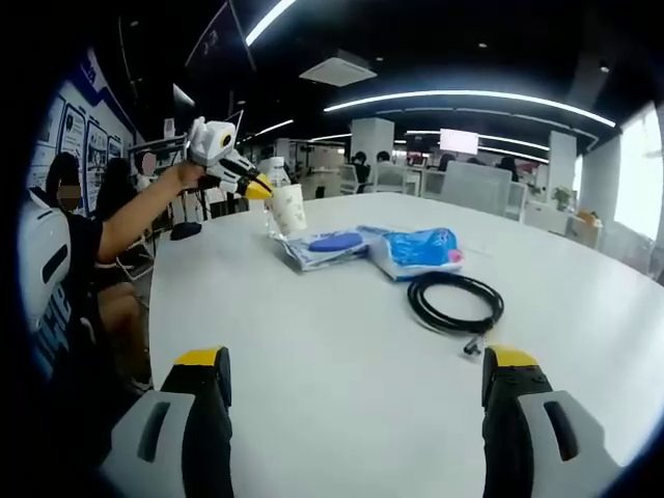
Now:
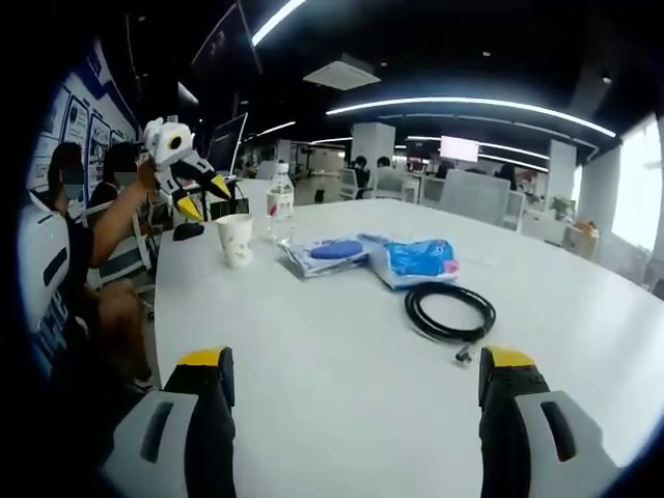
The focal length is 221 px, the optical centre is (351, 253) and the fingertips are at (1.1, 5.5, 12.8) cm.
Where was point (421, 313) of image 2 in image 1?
[425, 305]
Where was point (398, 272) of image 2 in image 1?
[400, 262]
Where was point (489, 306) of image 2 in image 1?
[497, 296]
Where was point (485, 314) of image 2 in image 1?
[493, 305]
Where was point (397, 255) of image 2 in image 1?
[398, 245]
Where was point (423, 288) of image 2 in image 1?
[427, 279]
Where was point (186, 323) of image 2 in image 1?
[183, 321]
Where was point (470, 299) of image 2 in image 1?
[477, 289]
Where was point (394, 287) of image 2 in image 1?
[396, 278]
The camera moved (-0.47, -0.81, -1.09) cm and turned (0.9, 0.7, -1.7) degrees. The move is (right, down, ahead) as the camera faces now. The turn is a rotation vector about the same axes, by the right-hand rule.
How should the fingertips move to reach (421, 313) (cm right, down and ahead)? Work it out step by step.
Same point in image 1: (425, 305)
Lens distortion: small
Without the rotation = (425, 305) rotated by (-0.9, -0.7, 1.7) degrees = (421, 311)
Disparity in y = 311 - 313 = -2 px, too small to triangulate
Depth by eye ~ 26.3 cm
Right of the camera ~ 8.9 cm
Down from the camera ~ 7.7 cm
From the fingertips = (right, down, depth) - fingertips = (8.9, 7.7, 26.3) - (1.1, 5.5, 12.8) = (7.8, 2.2, 13.5) cm
Between the fingers? no
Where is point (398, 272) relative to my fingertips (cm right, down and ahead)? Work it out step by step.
Same point in image 1: (400, 262)
Lens distortion: small
Without the rotation = (400, 262) rotated by (-0.9, -0.7, 1.7) degrees = (397, 267)
Disparity in y = 267 - 272 = -5 px, too small to triangulate
Depth by eye ~ 33.0 cm
Right of the camera ~ 7.2 cm
Down from the camera ~ 2.9 cm
From the fingertips = (right, down, depth) - fingertips = (7.2, 2.9, 33.0) - (1.1, 5.5, 12.8) = (6.1, -2.6, 20.2) cm
Between the fingers? no
